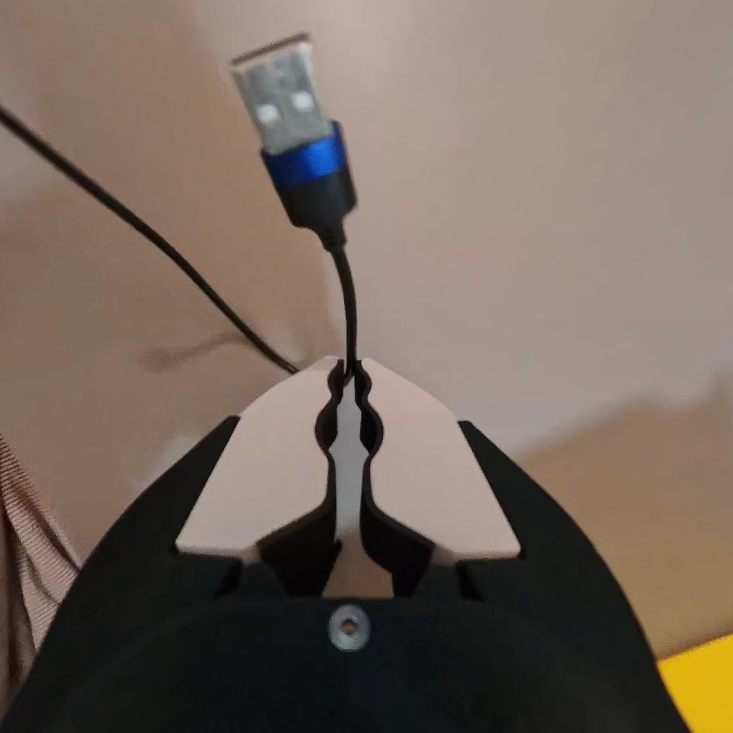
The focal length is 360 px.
camera-to-pixel x=14, y=385 distance	6.5 in
pixel x=19, y=172 depth estimate	6.1 in
depth reading for pixel x=87, y=51	5.9 in
estimated 3D distance, pixel x=14, y=385 to pixel x=3, y=61	5.5 in
pixel x=591, y=36 depth	6.2 in
